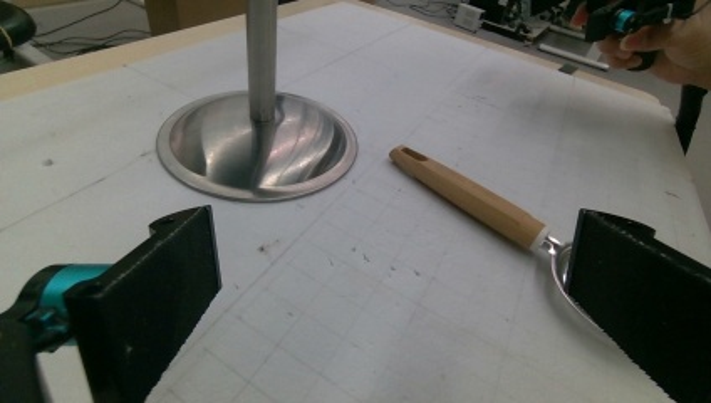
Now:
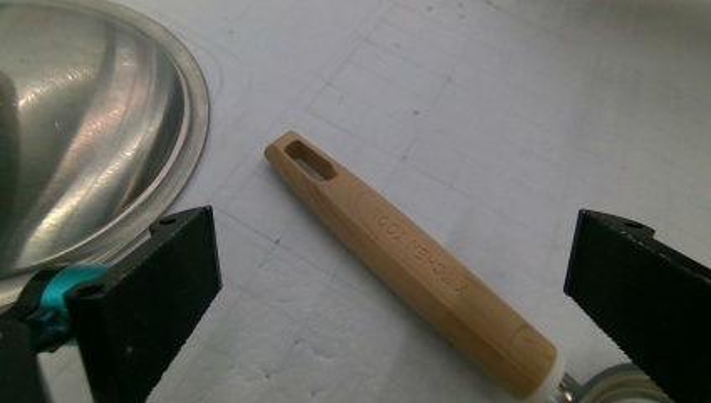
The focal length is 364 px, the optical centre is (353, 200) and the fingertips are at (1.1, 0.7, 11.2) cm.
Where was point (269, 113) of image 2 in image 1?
[384, 142]
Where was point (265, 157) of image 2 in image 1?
[389, 156]
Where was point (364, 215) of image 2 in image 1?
[445, 173]
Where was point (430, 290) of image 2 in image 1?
[478, 197]
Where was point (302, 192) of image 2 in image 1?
[412, 167]
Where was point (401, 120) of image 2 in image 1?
[452, 150]
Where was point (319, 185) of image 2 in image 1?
[421, 163]
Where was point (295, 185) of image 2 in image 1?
[407, 165]
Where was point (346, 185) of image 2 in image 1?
[434, 163]
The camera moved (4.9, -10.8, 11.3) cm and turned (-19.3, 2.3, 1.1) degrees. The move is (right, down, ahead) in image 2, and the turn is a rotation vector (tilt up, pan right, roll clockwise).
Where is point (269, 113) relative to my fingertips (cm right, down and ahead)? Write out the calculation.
Match in image 1: (384, 142)
Lens distortion: small
Without the rotation = (384, 142) rotated by (19.3, -2.3, -1.1) degrees = (370, 3)
Disparity in y = 3 - 113 = -110 px
Pixels from centre = 3 - 200 = -197 px
Depth = (focal length * move down - pixels from centre * move ahead) / disparity = (364 * (-10.8) - (-197) * 11.3) / (-110) = (-3931.2 - (-2226.1)) / (-110) = -1705.1 / (-110) = 15.5 cm
Right of the camera = (x - centre x) * depth / focal length = (269 - 353) * 15.5 / 364 = -3.6 cm
Down from the camera = (y - centre y) * depth / focal length = (113 - 200) * 15.5 / 364 = -3.7 cm
Offset = (right, down, depth) - fingertips = (-3.6, -3.7, 15.5) - (1.1, 0.7, 11.2) = (-4.7, -4.4, 4.3) cm
Between the fingers? no
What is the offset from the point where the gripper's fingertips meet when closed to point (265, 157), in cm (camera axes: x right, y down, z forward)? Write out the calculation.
Match in image 1: (389, 156)
Lens distortion: small
Without the rotation = (389, 156) rotated by (19.3, -2.3, -1.1) degrees = (375, 21)
Disparity in y = 21 - 157 = -136 px
Pixels from centre = 21 - 200 = -179 px
Depth = (focal length * move down - pixels from centre * move ahead) / disparity = (364 * (-10.8) - (-179) * 11.3) / (-136) = (-3931.2 - (-2022.7)) / (-136) = -1908.5 / (-136) = 14.0 cm
Right of the camera = (x - centre x) * depth / focal length = (265 - 353) * 14.0 / 364 = -3.4 cm
Down from the camera = (y - centre y) * depth / focal length = (157 - 200) * 14.0 / 364 = -1.7 cm
Offset = (right, down, depth) - fingertips = (-3.4, -1.7, 14.0) - (1.1, 0.7, 11.2) = (-4.5, -2.4, 2.8) cm
Between the fingers? no
